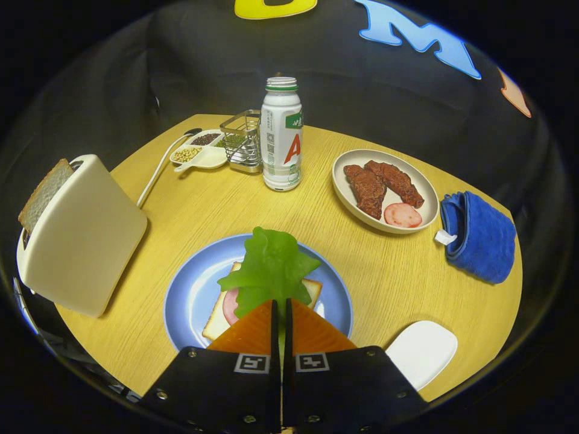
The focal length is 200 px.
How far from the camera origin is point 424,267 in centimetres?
23.7

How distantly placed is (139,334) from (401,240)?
413 mm

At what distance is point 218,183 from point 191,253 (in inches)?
6.45

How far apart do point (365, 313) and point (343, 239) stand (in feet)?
0.40

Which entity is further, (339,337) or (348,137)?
(348,137)

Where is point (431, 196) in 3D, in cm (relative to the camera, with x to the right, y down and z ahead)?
(26.5, -4.6, 29.7)

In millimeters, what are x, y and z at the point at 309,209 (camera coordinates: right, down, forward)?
(31, -14, 309)

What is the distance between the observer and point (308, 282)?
20.2 cm

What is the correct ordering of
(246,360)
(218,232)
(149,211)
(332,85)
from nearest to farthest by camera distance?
(246,360) < (218,232) < (149,211) < (332,85)

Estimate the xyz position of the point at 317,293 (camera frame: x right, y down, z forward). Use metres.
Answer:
(0.031, 0.094, 0.196)

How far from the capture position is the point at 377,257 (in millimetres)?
252

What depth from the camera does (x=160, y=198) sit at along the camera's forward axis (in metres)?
0.32

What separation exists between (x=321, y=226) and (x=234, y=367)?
25.1 cm

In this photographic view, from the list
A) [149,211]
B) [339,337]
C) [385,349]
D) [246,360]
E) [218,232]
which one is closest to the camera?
[246,360]

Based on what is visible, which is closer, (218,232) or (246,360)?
(246,360)

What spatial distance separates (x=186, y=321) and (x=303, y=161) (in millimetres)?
379

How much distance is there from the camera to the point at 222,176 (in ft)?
1.19

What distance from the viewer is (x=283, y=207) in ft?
1.02

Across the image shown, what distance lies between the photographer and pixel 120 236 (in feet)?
0.65

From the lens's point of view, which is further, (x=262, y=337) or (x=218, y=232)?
(x=218, y=232)

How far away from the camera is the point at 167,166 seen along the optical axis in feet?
1.26

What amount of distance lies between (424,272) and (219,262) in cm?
29.0

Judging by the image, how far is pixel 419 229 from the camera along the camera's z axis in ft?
0.81
